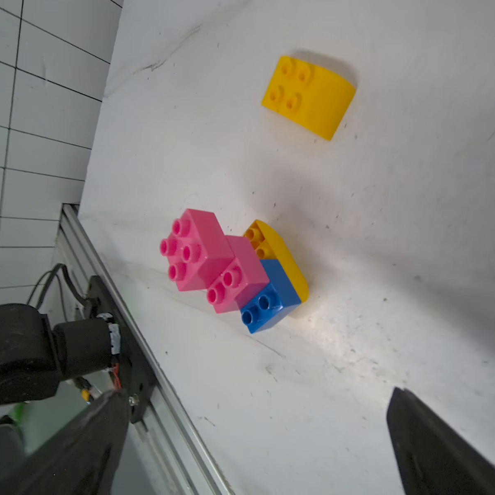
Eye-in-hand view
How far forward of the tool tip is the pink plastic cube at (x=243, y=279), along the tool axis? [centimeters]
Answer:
6.7 cm
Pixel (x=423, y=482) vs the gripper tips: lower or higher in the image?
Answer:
lower
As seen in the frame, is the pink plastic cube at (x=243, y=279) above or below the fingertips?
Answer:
above
